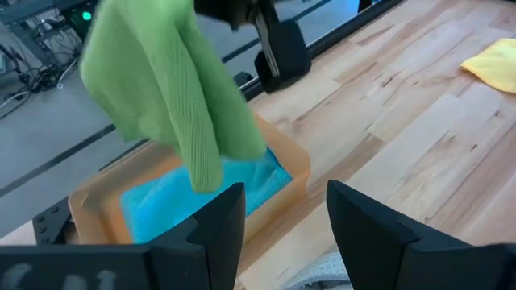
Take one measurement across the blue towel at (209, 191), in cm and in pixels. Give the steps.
Physical size ≈ 21.9 cm
Edges: (123, 214), (286, 171)
Size in pixels = √((286 − 123)² + (214 − 171)²) = 169 px
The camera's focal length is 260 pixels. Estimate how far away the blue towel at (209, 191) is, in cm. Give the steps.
Depth = focal length × physical size ÷ size in pixels = 260 × 21.9 ÷ 169 = 33.7 cm
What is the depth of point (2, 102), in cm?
220.9
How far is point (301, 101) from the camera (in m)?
0.454
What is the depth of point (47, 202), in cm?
148.8
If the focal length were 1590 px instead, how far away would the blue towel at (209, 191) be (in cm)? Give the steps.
Depth = focal length × physical size ÷ size in pixels = 1590 × 21.9 ÷ 169 = 206.0 cm
